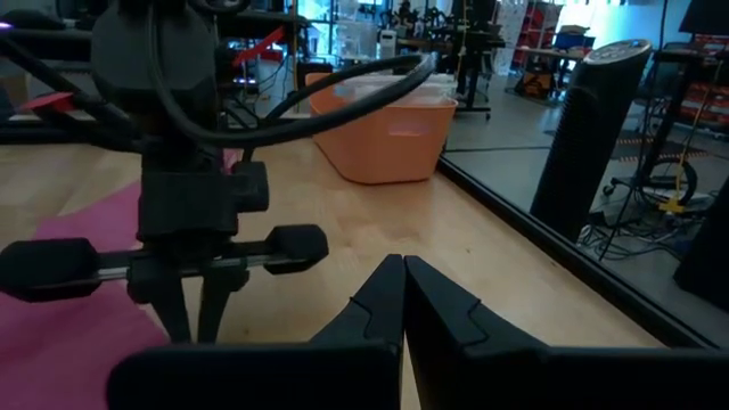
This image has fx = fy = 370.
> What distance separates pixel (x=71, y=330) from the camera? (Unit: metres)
0.266
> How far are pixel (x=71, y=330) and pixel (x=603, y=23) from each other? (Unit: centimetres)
567.5
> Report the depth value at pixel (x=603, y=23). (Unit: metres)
4.435
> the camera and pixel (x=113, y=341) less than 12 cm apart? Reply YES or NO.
NO
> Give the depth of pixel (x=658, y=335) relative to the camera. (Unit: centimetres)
30.9
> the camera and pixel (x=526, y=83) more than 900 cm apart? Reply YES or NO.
NO
